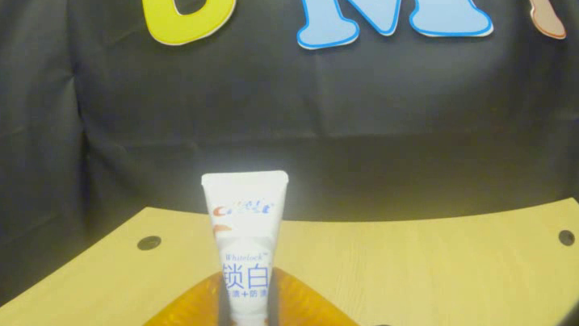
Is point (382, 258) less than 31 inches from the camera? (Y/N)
Y.
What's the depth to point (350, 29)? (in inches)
15.9 inches.
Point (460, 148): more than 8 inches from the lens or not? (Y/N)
Y.
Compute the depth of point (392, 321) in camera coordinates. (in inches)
9.6 inches.
